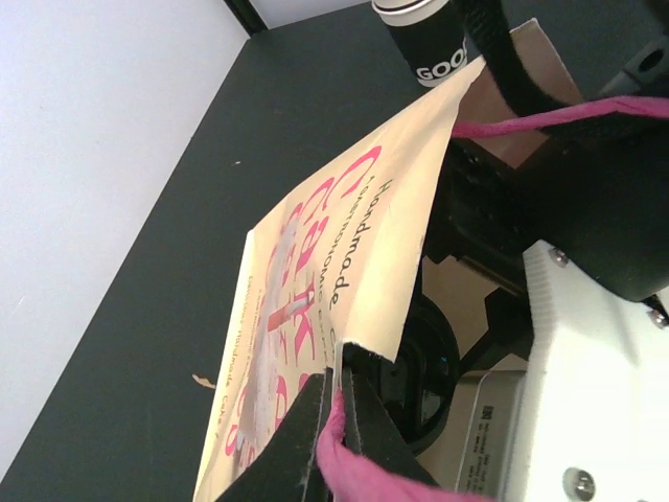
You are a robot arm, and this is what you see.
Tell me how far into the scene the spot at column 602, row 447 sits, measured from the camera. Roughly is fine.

8 centimetres

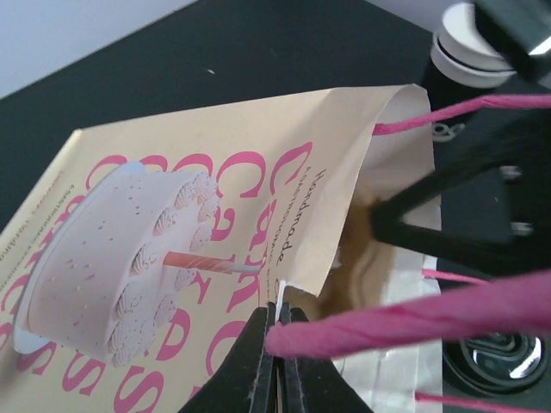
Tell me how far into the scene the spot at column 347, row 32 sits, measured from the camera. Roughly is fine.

53 centimetres

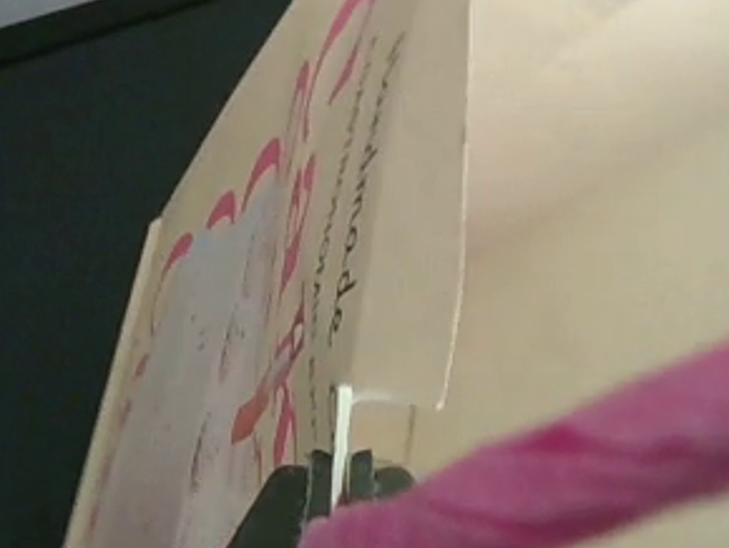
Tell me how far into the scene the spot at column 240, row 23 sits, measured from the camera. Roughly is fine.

52 centimetres

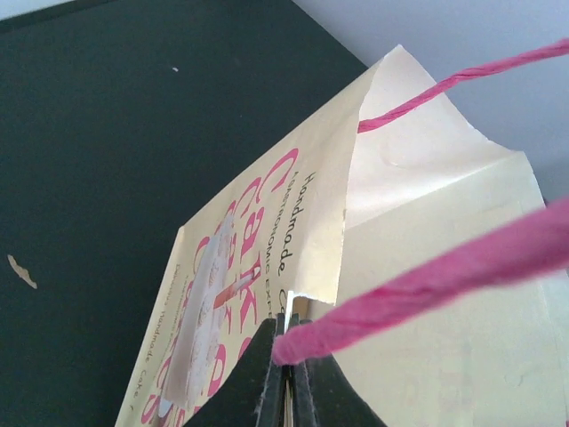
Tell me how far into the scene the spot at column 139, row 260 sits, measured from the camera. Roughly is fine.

36 centimetres

